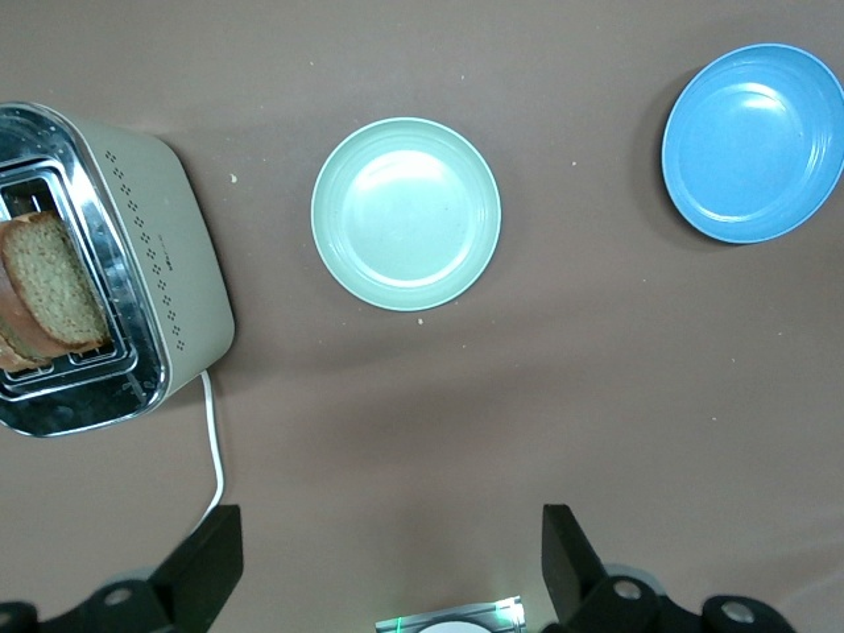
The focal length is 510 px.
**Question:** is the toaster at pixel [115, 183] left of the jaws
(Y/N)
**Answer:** Y

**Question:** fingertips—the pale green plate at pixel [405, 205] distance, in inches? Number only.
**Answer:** 16.9

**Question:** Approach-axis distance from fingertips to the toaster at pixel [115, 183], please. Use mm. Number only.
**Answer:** 242

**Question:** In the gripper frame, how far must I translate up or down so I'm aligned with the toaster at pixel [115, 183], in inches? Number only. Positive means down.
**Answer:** -5.9

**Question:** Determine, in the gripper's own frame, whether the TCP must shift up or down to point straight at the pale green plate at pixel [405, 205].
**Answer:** up

